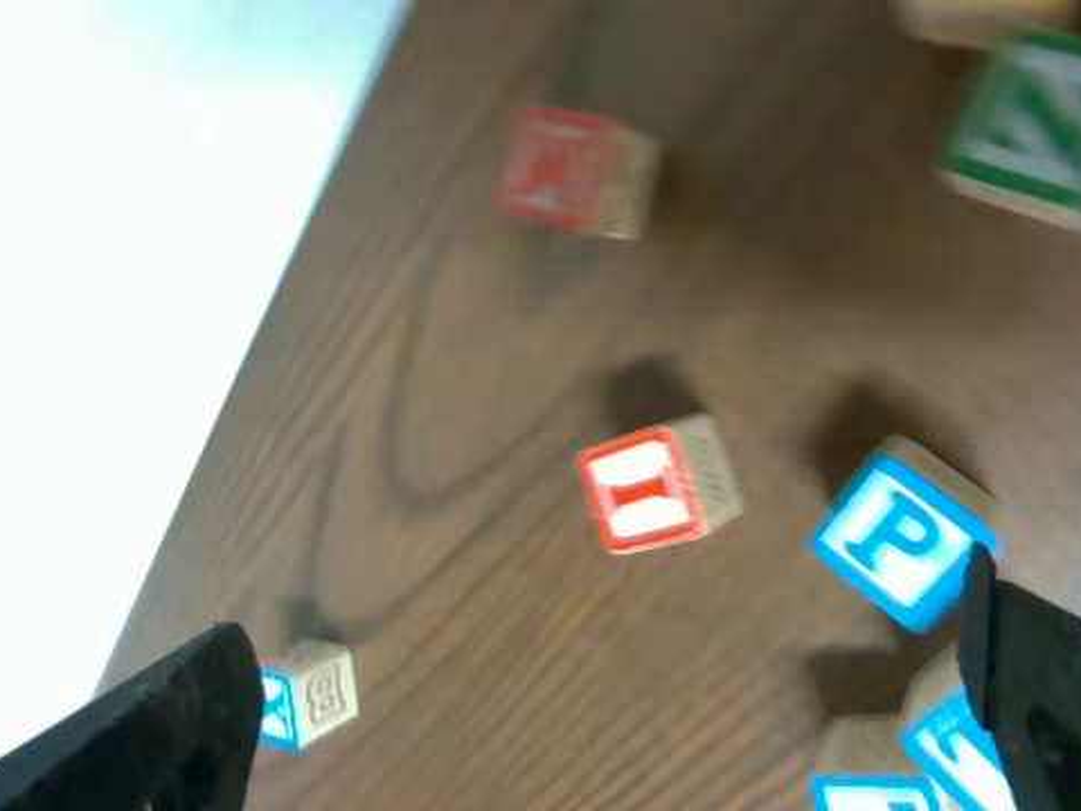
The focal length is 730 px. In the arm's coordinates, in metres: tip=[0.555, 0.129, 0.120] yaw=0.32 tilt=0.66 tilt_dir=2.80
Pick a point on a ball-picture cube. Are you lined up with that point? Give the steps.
Ball-picture cube: at (906, 526)
Where the gripper would land if it went straight down: (827, 514)
Offset right in the image ~ 0.025 m
Offset up in the image ~ 0.005 m
Image right, in the arm's axes = (cos(yaw), sin(yaw)) = (cos(0.32), sin(0.32)) = (0.949, 0.315)
Image up, in the arm's axes = (-sin(yaw), cos(yaw)) = (-0.315, 0.949)
Move = offset right * image right + offset up * image up = 0.025 * (0.949, 0.315) + 0.005 * (-0.315, 0.949) = (0.022, 0.013) m
Target = tip + move = (0.555, 0.129) + (0.022, 0.013) = (0.577, 0.142) m
Distance to move = sqrt(0.022**2 + 0.013**2) = 0.026 m
Lined up (within 0.02 m)? 0.026 >= 0.02, so no
